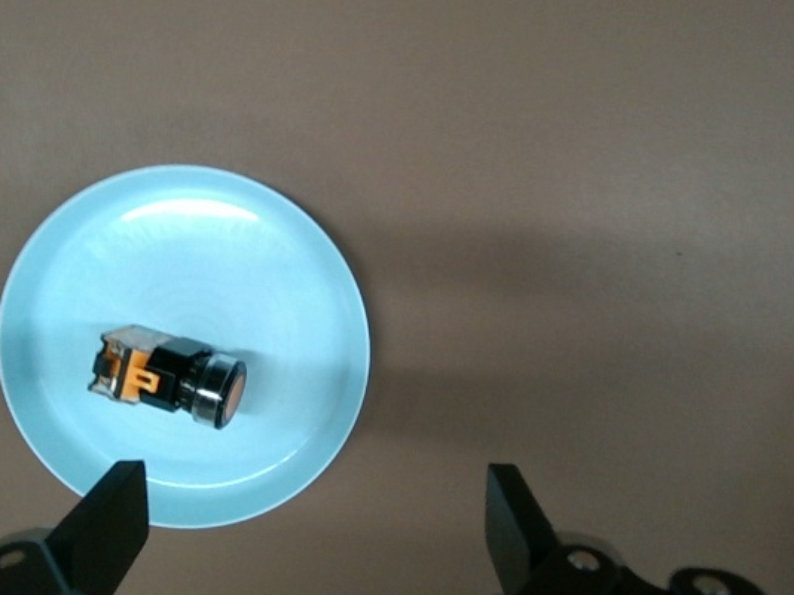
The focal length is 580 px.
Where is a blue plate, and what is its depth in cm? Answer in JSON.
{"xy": [194, 252], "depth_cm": 29.7}
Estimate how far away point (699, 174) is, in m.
0.303
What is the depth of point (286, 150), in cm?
29.7
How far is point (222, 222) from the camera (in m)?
0.293
